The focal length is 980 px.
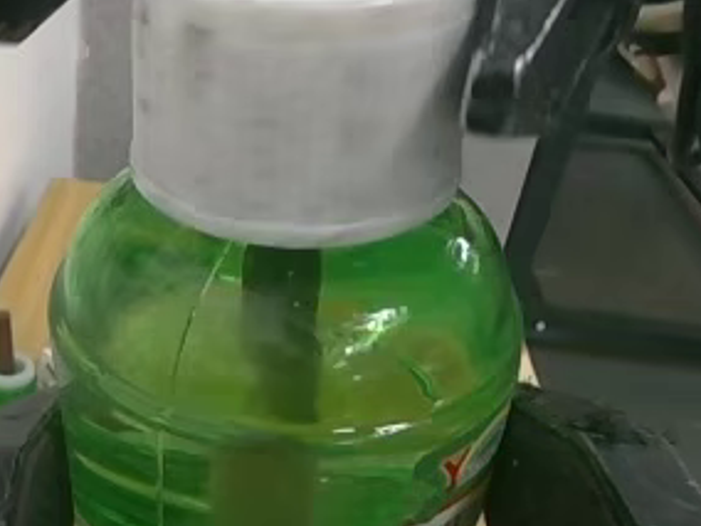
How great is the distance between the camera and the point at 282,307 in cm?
7.4

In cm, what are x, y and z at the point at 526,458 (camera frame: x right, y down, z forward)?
(1.5, 1.7, 8.7)

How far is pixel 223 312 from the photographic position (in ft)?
0.24

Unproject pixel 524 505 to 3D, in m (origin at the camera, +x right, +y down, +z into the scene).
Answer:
(0.015, 0.021, 0.087)

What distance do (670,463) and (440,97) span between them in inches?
1.31

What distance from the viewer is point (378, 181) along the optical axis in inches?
2.77

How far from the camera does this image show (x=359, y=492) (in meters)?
0.08

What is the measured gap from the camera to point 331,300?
7.4 cm

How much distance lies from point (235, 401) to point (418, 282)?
17 mm

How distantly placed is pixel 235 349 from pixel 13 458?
0.02 metres

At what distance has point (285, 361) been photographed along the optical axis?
7.5 centimetres

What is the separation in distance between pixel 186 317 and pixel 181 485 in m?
0.01

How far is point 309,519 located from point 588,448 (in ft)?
0.07

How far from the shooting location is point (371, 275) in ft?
0.24

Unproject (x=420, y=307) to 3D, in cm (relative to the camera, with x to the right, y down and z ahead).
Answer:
(0.5, 0.3, 7.8)

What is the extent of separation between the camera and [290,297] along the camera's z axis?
7.4 cm

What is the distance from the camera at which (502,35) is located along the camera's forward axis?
70 millimetres
